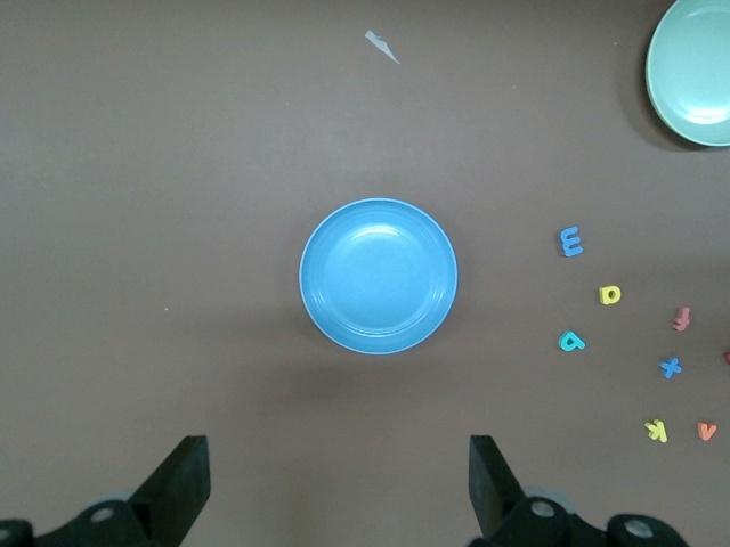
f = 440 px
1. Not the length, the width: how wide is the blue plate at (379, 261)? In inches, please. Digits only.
7.8
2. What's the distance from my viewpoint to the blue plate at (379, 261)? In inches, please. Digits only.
22.5
